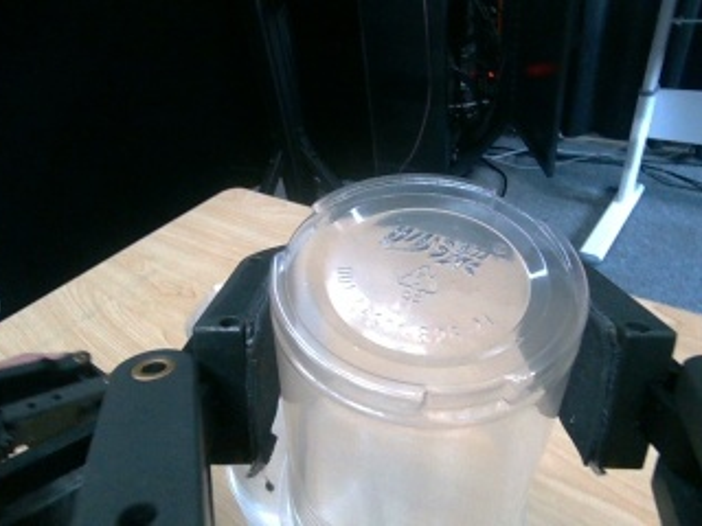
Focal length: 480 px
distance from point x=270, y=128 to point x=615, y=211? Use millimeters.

1147 mm

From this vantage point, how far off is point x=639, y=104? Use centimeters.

137.8 cm

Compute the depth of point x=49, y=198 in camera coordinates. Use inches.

39.8 in

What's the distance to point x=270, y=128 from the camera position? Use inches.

60.7 in

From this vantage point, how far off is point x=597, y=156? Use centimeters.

186.7 cm

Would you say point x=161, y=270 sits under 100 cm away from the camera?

Yes

